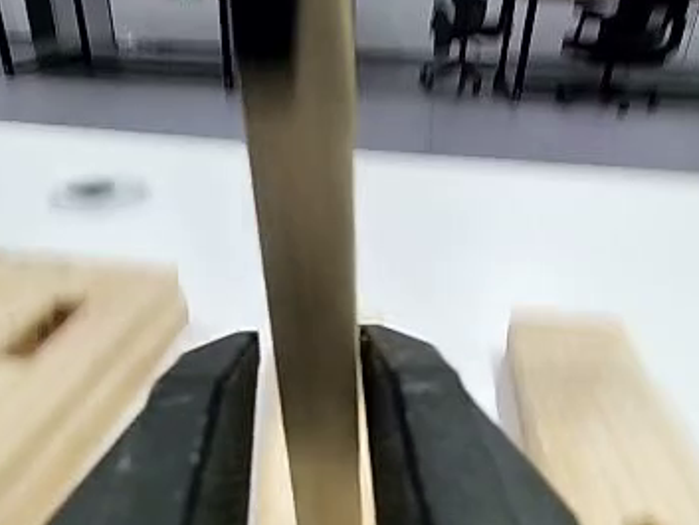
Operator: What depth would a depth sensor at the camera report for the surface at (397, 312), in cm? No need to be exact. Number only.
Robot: 24
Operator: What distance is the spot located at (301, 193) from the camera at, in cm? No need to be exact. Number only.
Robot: 7
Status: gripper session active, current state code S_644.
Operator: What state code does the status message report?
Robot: The reported state code is S_644.
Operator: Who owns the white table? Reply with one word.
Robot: Unknown
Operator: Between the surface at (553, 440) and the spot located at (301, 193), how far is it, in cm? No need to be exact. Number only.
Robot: 11
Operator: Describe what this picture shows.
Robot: A dark two-fingered gripper holds an upright wooden strip over a white table with other pale wooden pieces on it, and office chairs stand in the background.
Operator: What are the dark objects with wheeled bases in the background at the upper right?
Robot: Office chairs
